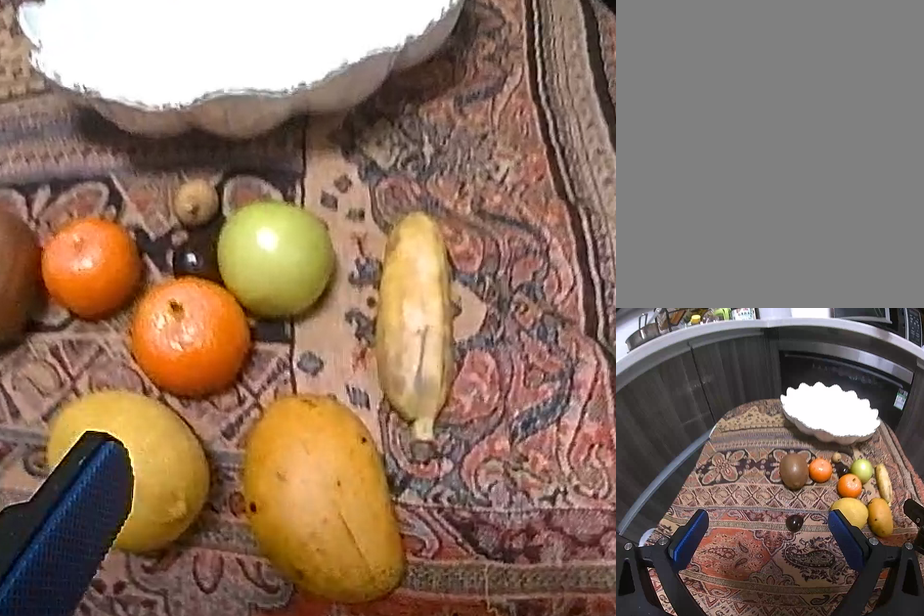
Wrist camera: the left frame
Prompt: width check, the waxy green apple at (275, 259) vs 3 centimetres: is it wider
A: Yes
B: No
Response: A

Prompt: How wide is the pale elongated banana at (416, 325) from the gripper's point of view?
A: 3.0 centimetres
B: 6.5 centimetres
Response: A

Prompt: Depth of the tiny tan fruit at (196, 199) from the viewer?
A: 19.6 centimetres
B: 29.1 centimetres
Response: B

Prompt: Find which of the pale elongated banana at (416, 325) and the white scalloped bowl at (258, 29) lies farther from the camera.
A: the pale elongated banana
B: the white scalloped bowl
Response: B

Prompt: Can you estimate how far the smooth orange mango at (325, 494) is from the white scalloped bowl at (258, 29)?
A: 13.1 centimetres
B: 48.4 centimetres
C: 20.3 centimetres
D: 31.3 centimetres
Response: D

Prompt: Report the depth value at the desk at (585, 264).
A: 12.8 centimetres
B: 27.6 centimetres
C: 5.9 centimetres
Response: B

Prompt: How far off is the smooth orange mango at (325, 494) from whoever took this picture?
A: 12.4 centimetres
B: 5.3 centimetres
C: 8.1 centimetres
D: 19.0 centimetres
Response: D

